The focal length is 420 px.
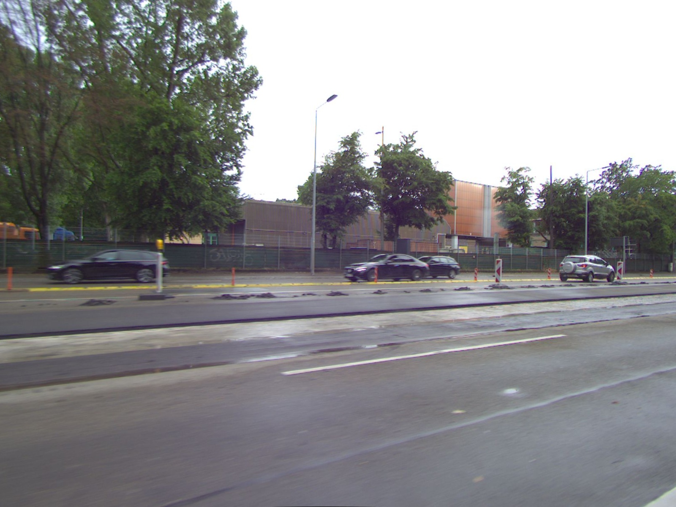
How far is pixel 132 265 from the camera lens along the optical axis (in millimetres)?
17526

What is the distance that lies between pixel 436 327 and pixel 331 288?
589cm

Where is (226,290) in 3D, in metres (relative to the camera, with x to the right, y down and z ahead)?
(-3.57, 1.12, 13.16)

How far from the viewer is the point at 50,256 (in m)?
21.6

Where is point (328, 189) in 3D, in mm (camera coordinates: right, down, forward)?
(-703, -4431, 30249)

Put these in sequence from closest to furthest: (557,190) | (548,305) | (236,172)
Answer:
(548,305), (236,172), (557,190)

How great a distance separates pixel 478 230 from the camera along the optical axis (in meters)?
69.3

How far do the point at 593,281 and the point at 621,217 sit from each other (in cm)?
3652

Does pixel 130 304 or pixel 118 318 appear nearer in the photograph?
pixel 118 318

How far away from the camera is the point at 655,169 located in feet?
192

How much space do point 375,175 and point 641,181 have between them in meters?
44.7

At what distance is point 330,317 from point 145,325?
3.75 metres

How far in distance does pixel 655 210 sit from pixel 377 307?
187 ft

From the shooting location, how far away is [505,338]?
733 centimetres

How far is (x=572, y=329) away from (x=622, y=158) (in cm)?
5819

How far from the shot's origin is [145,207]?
2258cm

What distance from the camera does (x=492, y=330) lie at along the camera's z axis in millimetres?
7984

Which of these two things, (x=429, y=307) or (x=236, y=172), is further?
(x=236, y=172)

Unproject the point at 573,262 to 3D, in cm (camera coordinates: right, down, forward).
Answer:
(1397, 50, 2516)

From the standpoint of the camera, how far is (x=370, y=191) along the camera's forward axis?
1233 inches

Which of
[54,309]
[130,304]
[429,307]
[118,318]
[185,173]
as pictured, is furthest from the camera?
[185,173]

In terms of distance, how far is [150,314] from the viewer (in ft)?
27.7

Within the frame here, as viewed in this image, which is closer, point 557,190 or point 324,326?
point 324,326
